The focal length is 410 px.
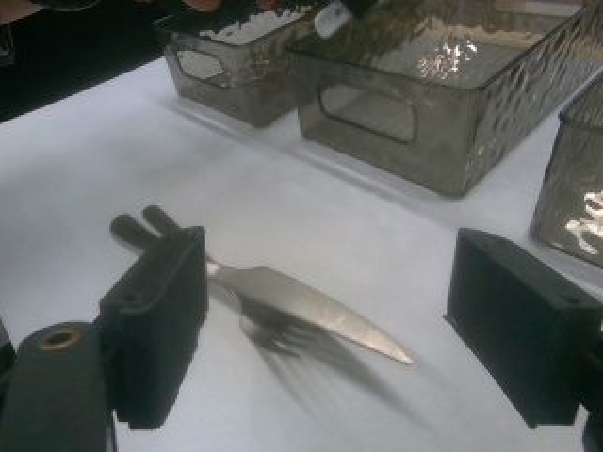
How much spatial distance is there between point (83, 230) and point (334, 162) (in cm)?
19.7

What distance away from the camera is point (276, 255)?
25.6 centimetres

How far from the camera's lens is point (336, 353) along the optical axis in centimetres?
20.3

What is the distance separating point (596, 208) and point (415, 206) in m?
0.099

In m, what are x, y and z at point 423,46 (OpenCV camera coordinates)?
(0.127, -0.188, 0.429)

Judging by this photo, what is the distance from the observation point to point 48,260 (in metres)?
0.282

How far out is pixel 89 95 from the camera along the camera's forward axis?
488 millimetres

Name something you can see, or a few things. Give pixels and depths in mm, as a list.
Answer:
- metal knife [308, 306]: 225 mm

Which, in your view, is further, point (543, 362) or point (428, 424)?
point (428, 424)

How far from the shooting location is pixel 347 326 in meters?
0.213

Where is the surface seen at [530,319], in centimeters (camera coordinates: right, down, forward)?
(4.1, 1.7, 7.4)

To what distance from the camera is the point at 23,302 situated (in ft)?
0.841

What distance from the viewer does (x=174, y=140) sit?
381 mm

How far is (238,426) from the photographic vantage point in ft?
0.599

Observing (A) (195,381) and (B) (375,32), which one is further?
(B) (375,32)

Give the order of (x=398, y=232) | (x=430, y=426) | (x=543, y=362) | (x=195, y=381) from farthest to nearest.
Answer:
(x=398, y=232) → (x=195, y=381) → (x=430, y=426) → (x=543, y=362)

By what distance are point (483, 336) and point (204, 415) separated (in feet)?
0.476

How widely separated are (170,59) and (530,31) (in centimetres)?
36.5
